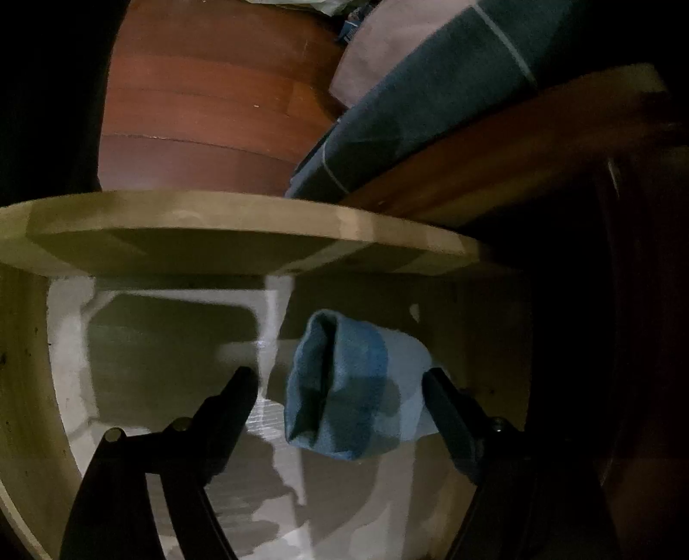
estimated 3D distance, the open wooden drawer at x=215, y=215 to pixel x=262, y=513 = 0.18m
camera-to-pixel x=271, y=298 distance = 0.14m
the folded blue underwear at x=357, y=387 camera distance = 0.10m
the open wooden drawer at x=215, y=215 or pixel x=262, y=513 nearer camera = the open wooden drawer at x=215, y=215
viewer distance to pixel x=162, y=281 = 0.11m
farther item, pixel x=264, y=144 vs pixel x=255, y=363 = pixel x=264, y=144
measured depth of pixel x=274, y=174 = 0.42m
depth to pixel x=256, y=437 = 0.14m
